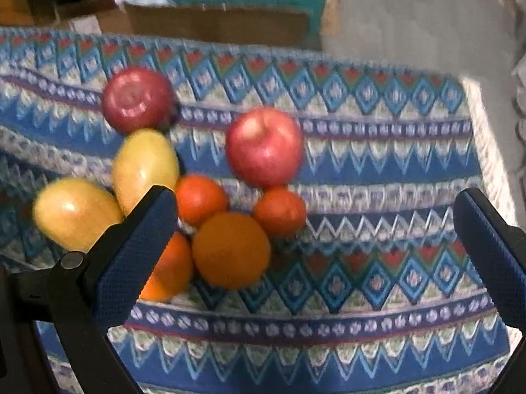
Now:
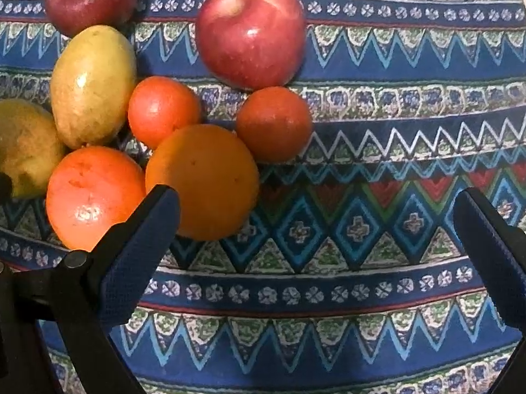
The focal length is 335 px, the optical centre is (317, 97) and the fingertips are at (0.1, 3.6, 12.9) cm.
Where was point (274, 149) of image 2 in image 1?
[279, 229]
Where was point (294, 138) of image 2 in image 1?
[293, 223]
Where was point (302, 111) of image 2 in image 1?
[299, 203]
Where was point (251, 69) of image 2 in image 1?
[267, 177]
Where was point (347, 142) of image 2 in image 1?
[329, 227]
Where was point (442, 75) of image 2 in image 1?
[401, 178]
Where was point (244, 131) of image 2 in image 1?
[259, 217]
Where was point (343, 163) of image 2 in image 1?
[326, 241]
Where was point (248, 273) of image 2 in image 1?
[259, 314]
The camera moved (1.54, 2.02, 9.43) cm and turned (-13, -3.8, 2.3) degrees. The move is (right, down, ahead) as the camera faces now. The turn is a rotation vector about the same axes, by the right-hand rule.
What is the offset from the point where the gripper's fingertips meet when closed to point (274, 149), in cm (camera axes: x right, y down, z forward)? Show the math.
In image 1: (279, 229)
Lens distortion: small
Corrected for the turn = (279, 229) rotated by (13, 3.8, -2.3) degrees = (307, 148)
Shift in x = 307 - 274 = 33 px
Pixels from centre = 307 - 317 = -10 px
Depth = (focal length * move right - pixels from centre * move ahead) / shift = (335 * 1.54 - (-10) * 9.43) / 33 = (515.9 - (-94.3)) / 33 = 610.2 / 33 = 18.5 cm
Right of the camera = (x - centre x) * depth / focal length = (274 - 317) * 18.5 / 335 = -2.4 cm
Down from the camera = (y - centre y) * depth / focal length = (149 - 97) * 18.5 / 335 = 2.9 cm
Offset = (right, down, depth) - fingertips = (-2.4, 2.9, 18.5) - (0.1, 3.6, 12.9) = (-2.5, -0.7, 5.6) cm
Between the fingers? no
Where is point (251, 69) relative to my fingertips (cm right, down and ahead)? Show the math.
In image 1: (267, 177)
Lens distortion: small
Corrected for the turn = (267, 177) rotated by (13, 3.8, -2.3) degrees = (292, 101)
Shift in x = 292 - 251 = 41 px
Pixels from centre = 292 - 317 = -25 px
Depth = (focal length * move right - pixels from centre * move ahead) / shift = (335 * 1.54 - (-25) * 9.43) / 41 = (515.9 - (-235.75)) / 41 = 751.65 / 41 = 18.3 cm
Right of the camera = (x - centre x) * depth / focal length = (251 - 317) * 18.3 / 335 = -3.6 cm
Down from the camera = (y - centre y) * depth / focal length = (69 - 97) * 18.3 / 335 = -1.5 cm
Offset = (right, down, depth) - fingertips = (-3.6, -1.5, 18.3) - (0.1, 3.6, 12.9) = (-3.7, -5.1, 5.4) cm
Between the fingers? no
